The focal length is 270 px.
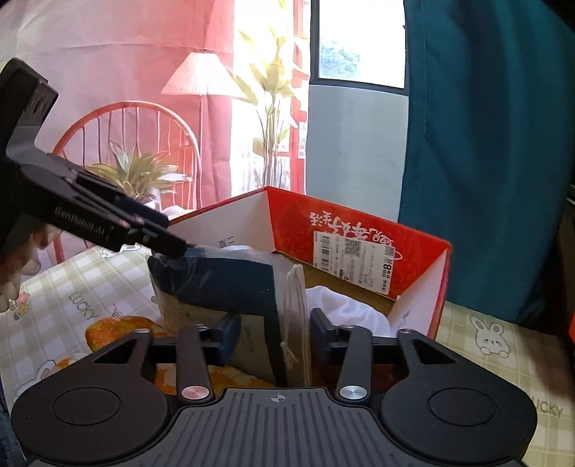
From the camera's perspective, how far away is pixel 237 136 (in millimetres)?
735

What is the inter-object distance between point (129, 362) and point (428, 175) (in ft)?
1.415

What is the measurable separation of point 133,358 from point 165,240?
0.113 meters

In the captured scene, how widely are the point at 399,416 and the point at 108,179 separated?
2.051 ft

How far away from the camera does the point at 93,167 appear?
45.2 centimetres

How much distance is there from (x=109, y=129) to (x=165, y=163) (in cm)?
17.2

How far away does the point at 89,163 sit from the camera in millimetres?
441

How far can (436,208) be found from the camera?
14.41 inches

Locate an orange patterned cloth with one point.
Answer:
(119,331)

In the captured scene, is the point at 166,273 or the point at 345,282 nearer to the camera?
the point at 166,273

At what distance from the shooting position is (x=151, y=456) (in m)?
0.035

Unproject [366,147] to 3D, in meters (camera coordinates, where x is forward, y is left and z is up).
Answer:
(1.734, -0.641, 0.740)

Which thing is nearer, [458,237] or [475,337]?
[475,337]

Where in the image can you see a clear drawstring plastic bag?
(230, 284)

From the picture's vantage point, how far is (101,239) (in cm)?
14.1

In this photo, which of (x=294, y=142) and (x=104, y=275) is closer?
(x=104, y=275)

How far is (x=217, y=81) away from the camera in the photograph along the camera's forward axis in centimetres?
60.3

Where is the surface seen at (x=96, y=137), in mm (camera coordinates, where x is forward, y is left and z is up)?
(430, 374, 238)

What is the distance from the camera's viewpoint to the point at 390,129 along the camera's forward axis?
63.45 inches
